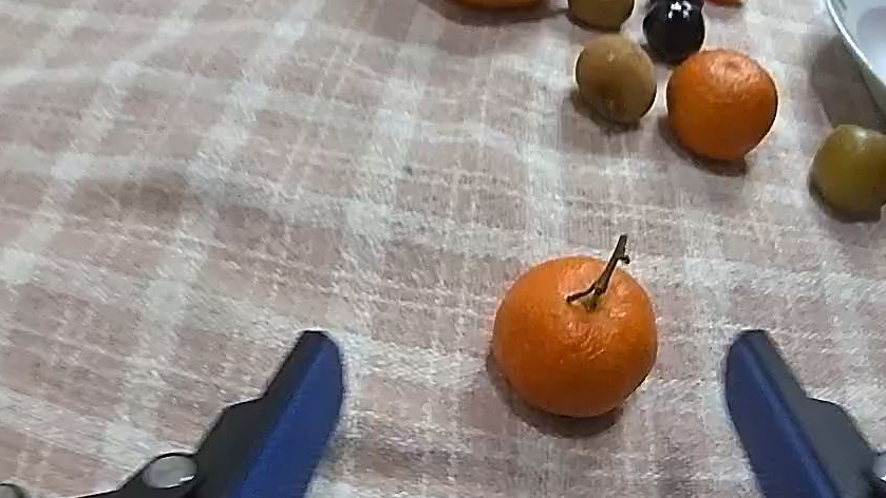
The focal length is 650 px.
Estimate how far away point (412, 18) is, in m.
0.241
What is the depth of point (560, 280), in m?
0.142
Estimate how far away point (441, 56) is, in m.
0.229
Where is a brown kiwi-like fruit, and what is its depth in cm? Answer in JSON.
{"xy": [614, 71], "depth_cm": 21.1}
